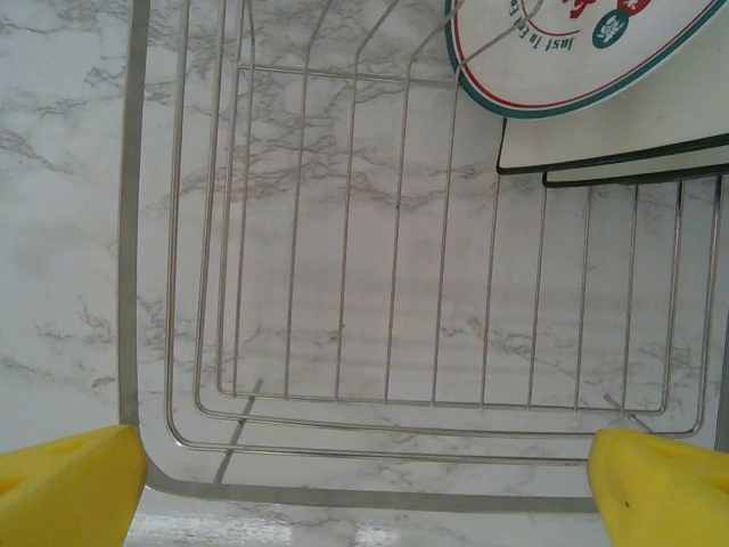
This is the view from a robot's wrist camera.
- The racked round plate at pixel (568, 45): offset from the fingertips, in the hand frame (mm)? Just the number. Use signs: + is left and up and forward.
= [-98, +84, +177]
- Looking at the image, is the dish rack at pixel (129, 228) situated on the gripper's left or right?
= left
- Would moving the gripper 200 millimeters in its pointing direction leave it still before the dish rack at pixel (129, 228)?
= no
- In the eye-in-hand camera, how far vertically is the dish rack at pixel (129, 228) from the gripper's approach line (mm)? Just the number. Positive means up.
= +15
